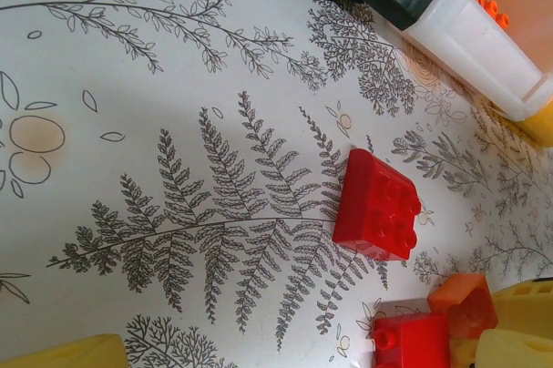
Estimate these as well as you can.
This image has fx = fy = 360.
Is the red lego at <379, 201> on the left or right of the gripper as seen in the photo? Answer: Right
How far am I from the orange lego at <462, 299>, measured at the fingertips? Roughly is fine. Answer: Approx. 123 millimeters
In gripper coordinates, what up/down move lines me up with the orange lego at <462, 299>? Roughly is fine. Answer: Down 45 millimeters
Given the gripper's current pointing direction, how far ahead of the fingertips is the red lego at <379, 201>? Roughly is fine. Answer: Approx. 72 millimeters
